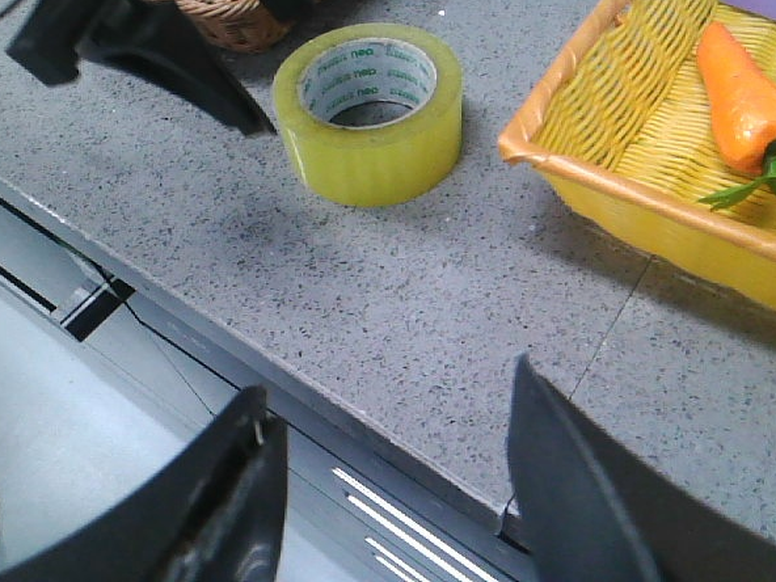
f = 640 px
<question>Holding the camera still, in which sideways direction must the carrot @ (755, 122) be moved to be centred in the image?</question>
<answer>Left.</answer>
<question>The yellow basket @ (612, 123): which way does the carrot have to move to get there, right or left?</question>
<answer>Left.</answer>
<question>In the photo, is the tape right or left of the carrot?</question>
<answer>Left.</answer>
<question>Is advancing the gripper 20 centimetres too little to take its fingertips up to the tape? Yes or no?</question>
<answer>Yes.</answer>
